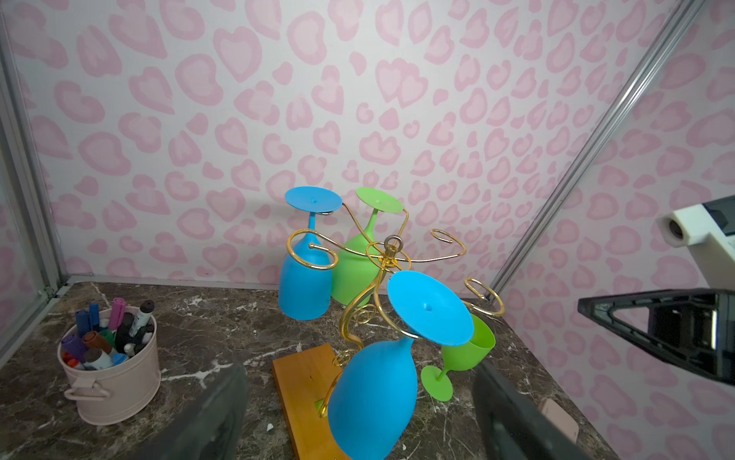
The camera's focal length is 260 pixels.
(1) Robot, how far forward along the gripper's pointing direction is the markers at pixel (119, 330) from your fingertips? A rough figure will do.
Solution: 19 centimeters
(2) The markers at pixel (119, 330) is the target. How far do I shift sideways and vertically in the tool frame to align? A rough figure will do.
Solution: left by 33 centimeters, then down by 19 centimeters
